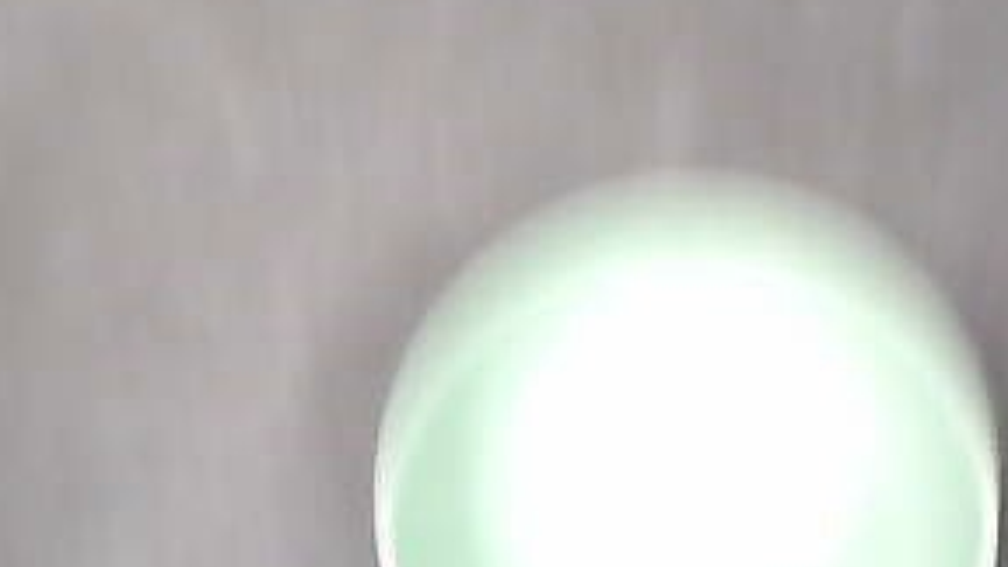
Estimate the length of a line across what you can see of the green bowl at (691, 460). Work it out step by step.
True span ≈ 13.9 cm
Opposite edges: (376, 528), (995, 528)
Span in pixels = 995 - 376 = 619 px
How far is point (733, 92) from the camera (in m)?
0.53
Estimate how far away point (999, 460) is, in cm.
44.1
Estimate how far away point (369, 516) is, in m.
0.47
